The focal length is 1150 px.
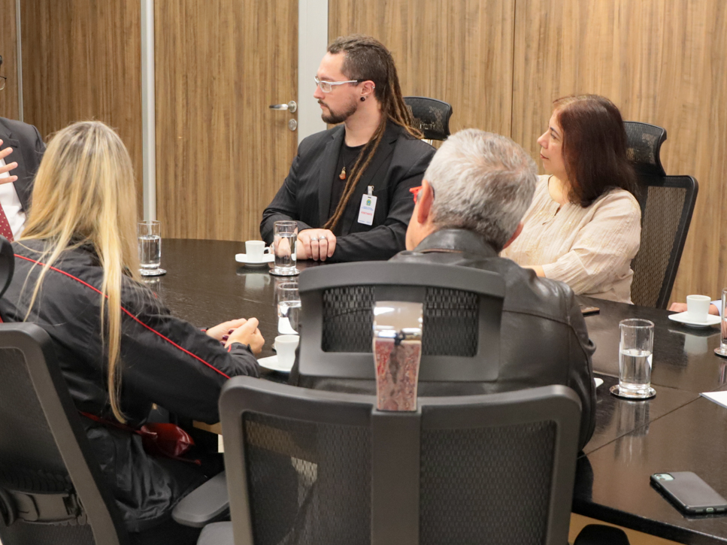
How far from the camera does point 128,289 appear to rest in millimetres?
2122

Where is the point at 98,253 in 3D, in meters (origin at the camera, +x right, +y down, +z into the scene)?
(-0.50, -0.04, 2.15)

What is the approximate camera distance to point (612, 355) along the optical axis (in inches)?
104

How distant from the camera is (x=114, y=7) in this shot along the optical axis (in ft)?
22.2

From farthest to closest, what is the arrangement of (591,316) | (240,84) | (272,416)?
(240,84) → (591,316) → (272,416)

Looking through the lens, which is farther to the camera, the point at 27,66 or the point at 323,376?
the point at 27,66

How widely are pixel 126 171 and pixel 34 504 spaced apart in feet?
2.10

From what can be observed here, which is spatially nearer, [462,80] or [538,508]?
[538,508]

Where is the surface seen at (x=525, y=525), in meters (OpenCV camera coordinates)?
(0.21, 0.34, 1.56)

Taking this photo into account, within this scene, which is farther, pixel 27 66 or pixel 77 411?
pixel 27 66

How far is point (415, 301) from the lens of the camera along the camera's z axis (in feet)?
5.15

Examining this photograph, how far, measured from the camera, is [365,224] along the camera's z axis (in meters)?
3.96

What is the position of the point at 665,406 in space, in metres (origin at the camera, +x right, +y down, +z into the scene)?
(0.60, 0.27, 2.33)

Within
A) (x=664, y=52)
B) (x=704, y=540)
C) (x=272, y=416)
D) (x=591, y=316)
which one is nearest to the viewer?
(x=272, y=416)

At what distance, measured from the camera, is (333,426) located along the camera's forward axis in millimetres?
1482

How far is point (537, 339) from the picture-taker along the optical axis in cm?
184

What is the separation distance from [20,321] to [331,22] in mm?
4181

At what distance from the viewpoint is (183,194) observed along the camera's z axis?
266 inches

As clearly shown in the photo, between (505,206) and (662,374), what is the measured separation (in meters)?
0.72

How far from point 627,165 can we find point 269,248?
1.16 m

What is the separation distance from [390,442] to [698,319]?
1781 mm

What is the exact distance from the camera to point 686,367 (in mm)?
2604

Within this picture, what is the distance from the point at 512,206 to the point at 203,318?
1.12 meters
